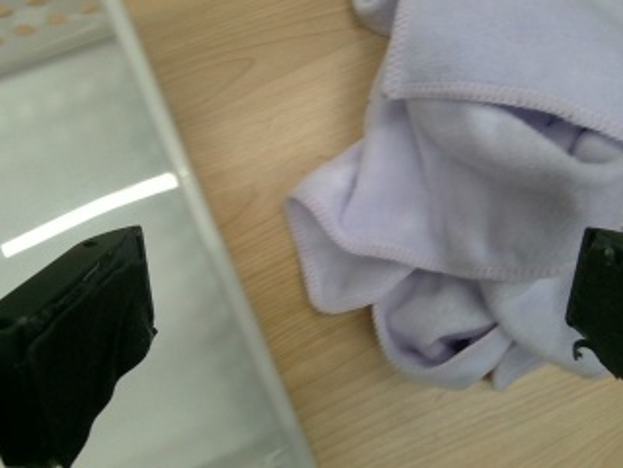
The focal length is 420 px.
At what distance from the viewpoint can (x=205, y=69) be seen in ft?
0.708

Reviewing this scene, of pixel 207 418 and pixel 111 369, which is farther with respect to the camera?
pixel 207 418

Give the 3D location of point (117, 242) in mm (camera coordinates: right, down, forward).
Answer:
(-35, 2, 78)

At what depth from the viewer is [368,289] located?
0.208 meters

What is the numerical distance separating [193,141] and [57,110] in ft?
0.222

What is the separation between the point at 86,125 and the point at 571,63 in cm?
21.4

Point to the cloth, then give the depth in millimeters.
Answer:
[509,195], 162 millimeters

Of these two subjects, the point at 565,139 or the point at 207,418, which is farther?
the point at 207,418

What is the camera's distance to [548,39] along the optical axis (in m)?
0.153

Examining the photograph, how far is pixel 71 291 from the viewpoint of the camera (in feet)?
0.211

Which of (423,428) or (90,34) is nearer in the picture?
(90,34)

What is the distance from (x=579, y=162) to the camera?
0.147 m

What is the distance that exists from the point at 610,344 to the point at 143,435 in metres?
0.214

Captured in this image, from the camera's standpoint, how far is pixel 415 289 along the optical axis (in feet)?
0.691

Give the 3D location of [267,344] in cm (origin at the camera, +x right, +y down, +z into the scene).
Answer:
(-2.3, 5.7, 21.9)

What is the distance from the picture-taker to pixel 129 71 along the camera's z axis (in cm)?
21.1

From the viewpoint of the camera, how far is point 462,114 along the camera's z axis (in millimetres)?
158

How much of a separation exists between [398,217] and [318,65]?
91 millimetres
